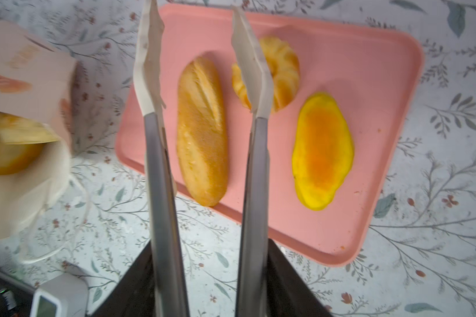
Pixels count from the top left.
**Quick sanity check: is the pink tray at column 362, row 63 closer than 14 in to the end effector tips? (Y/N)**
Y

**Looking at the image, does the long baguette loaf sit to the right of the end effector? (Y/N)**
N

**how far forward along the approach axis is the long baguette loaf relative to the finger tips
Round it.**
About 7 in

